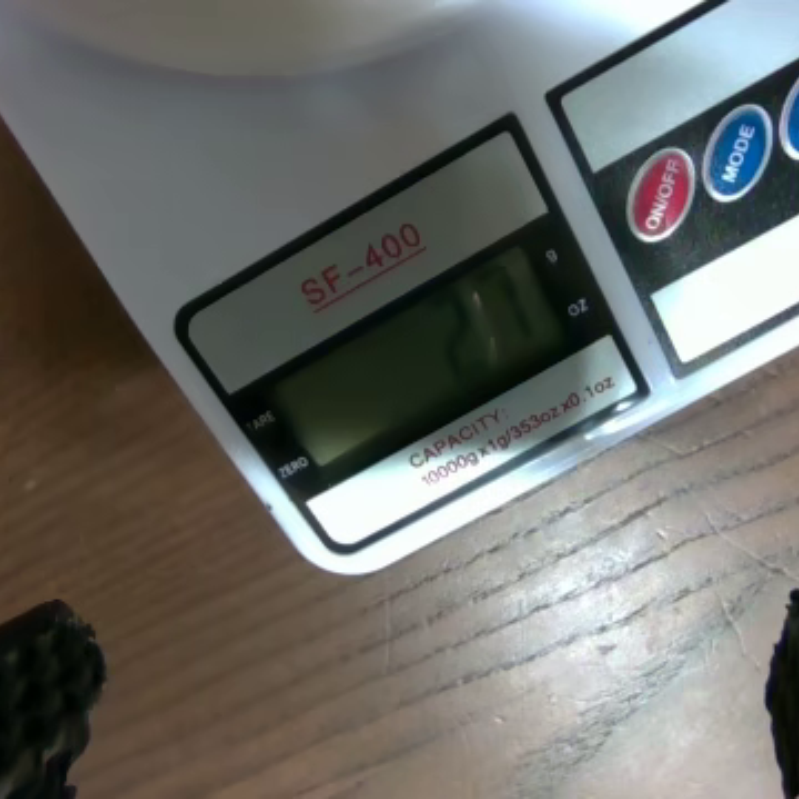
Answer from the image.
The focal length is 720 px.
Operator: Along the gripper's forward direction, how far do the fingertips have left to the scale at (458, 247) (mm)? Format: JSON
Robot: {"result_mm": 51}
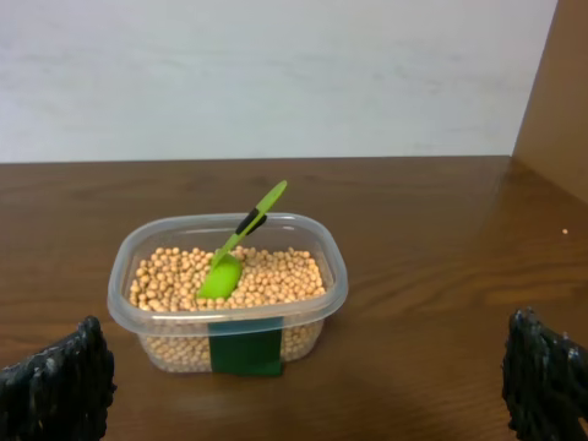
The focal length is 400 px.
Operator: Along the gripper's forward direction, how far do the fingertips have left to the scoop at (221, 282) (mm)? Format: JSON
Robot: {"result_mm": 178}
